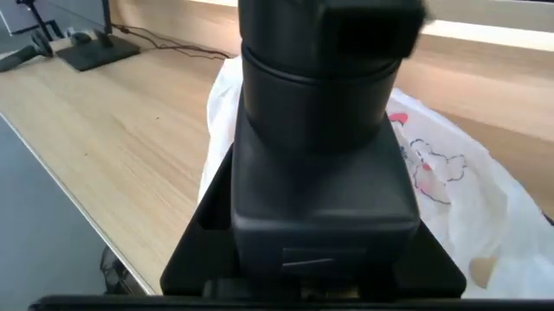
Of the surface at (353, 229) and the surface at (509, 106), the camera is closer to the surface at (353, 229).
Of the bottle seen at (320, 191) and the surface at (442, 135), the one sitting further away is the surface at (442, 135).
From the viewpoint of this photo, the surface at (344, 182) is 3 inches away.
The vector from the bottle seen at (320, 191) to the surface at (442, 135) has a length of 13 inches.
The camera is separated from the surface at (131, 147) by 19 inches.
